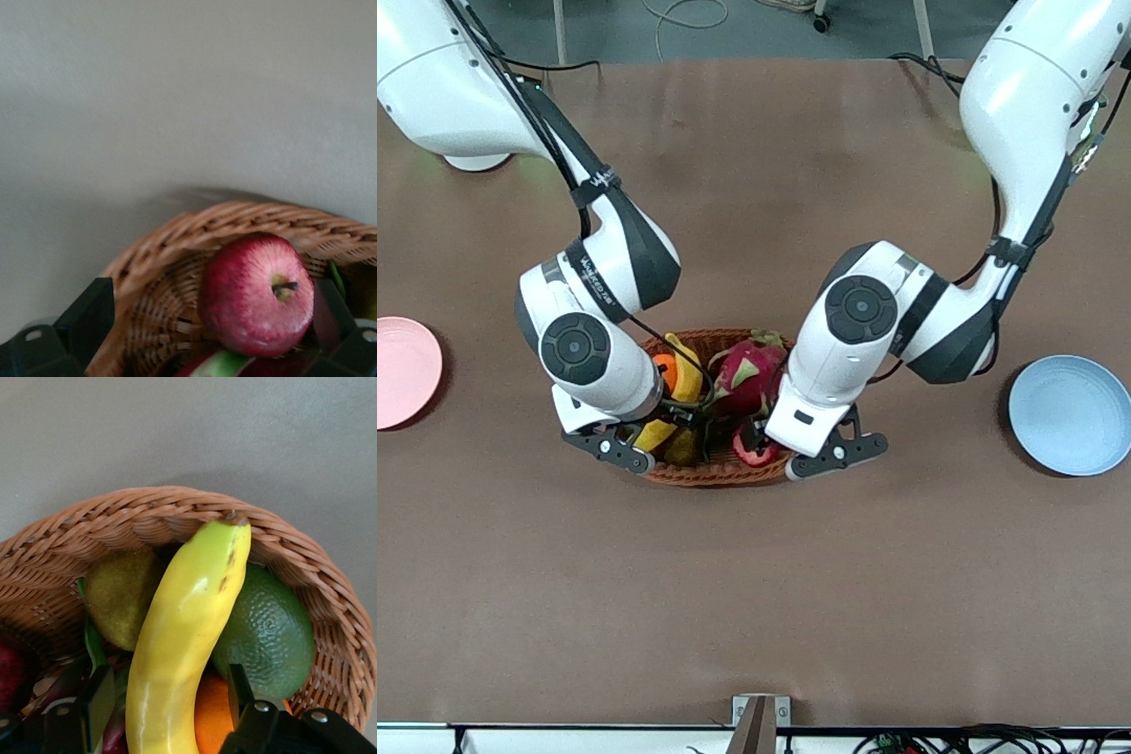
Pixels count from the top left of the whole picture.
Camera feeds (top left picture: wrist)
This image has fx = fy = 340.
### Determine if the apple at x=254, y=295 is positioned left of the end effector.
no

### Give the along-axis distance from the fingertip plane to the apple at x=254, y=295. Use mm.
27 millimeters

